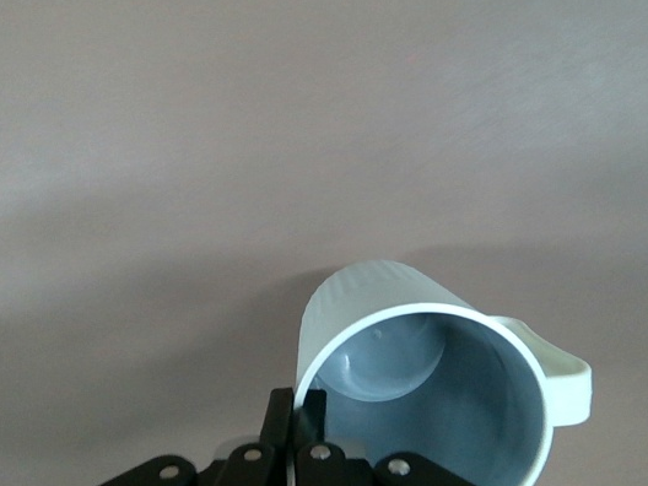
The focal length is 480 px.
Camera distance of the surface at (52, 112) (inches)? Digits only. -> 12
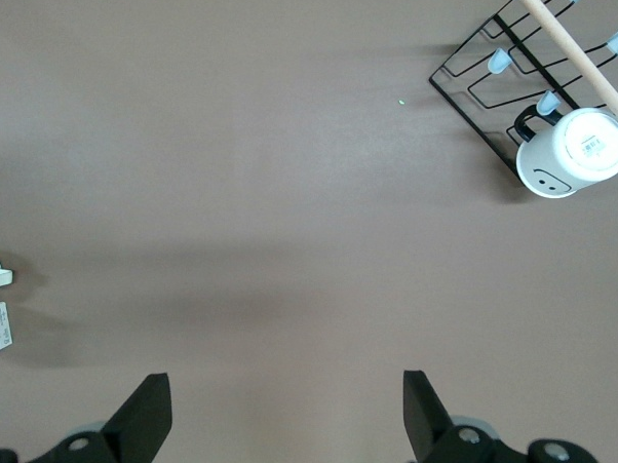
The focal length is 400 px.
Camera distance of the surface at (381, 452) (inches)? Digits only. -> 26
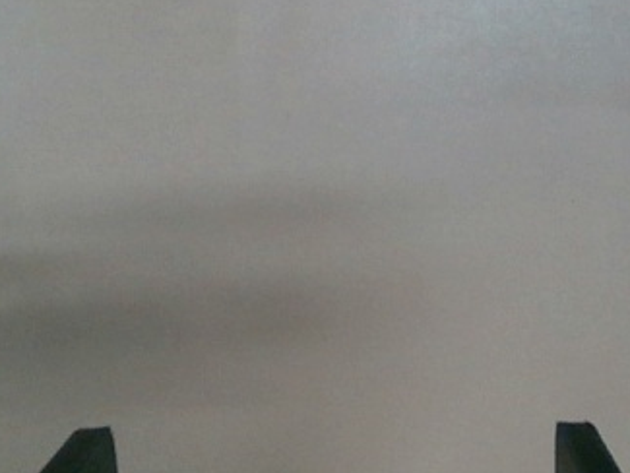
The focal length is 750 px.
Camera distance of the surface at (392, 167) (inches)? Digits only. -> 24
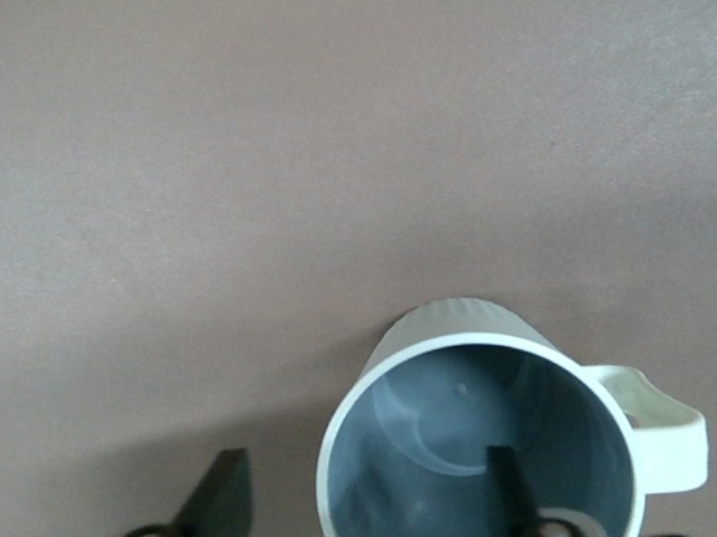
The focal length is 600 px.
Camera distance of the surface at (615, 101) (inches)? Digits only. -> 9
